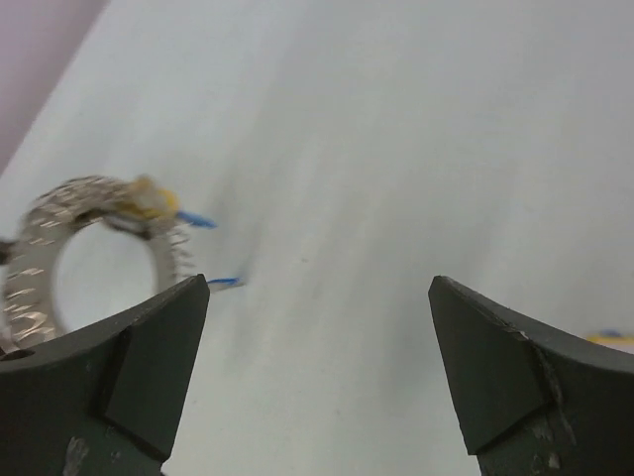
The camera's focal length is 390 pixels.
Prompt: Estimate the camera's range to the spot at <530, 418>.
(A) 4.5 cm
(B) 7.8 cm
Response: (B) 7.8 cm

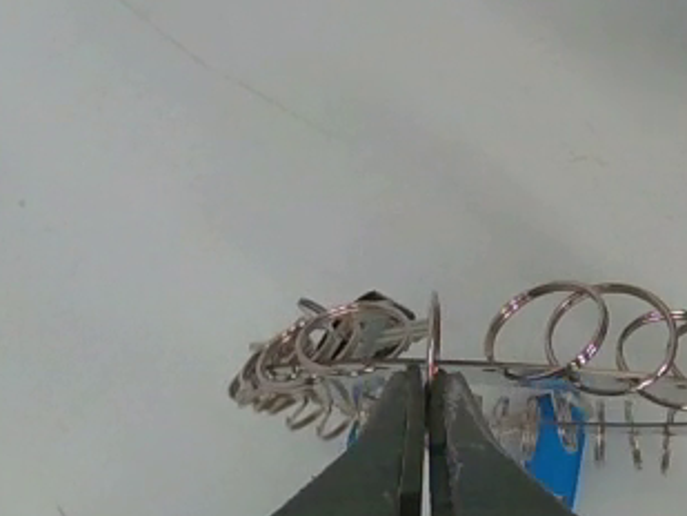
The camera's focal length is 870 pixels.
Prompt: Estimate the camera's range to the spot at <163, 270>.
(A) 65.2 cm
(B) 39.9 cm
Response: (B) 39.9 cm

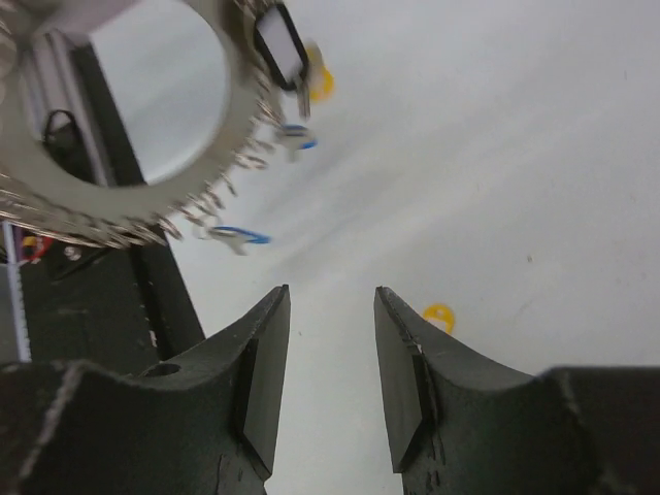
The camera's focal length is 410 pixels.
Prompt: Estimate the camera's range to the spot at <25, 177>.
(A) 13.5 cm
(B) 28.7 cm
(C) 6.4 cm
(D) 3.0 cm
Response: (A) 13.5 cm

